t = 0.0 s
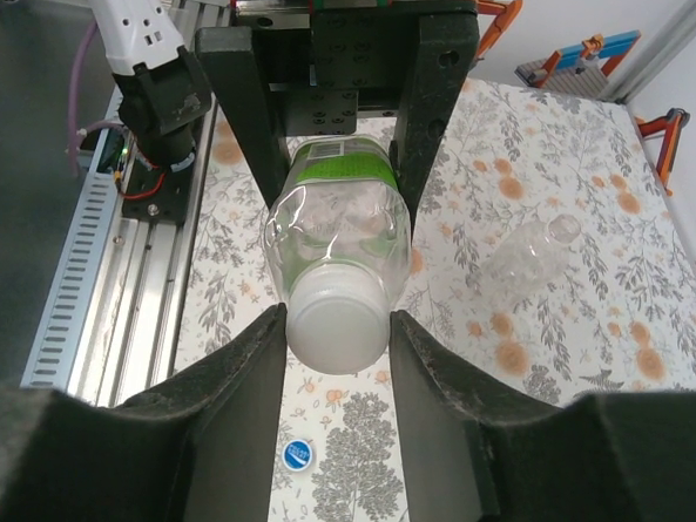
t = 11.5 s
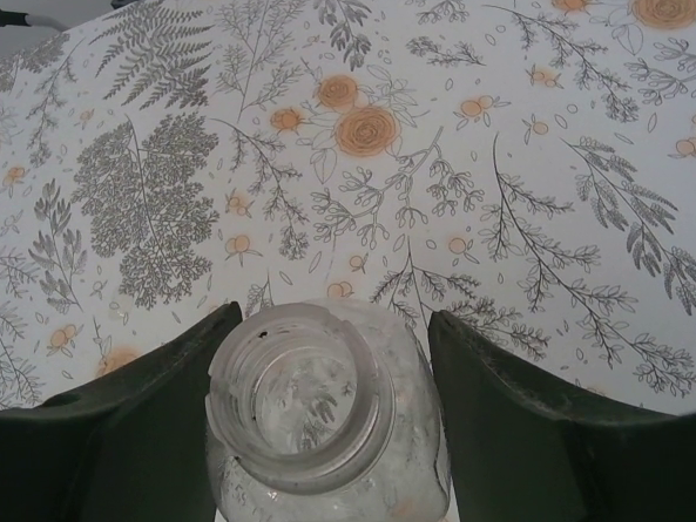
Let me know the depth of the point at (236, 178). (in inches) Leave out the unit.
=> 12
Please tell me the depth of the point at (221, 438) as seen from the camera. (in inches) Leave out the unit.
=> 4
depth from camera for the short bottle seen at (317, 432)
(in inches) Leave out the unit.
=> 4
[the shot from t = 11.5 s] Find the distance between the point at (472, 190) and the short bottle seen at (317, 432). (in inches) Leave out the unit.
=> 7
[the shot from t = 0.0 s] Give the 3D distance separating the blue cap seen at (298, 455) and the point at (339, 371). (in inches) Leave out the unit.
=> 13
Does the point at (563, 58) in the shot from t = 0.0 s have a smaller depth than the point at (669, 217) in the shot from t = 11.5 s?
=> No.
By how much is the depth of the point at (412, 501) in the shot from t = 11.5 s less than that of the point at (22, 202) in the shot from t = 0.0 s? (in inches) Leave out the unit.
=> 16
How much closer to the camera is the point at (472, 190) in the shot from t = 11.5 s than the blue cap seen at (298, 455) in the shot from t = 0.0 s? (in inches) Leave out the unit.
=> 7
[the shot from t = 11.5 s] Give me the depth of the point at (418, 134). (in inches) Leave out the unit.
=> 11
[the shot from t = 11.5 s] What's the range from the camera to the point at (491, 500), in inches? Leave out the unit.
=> 4
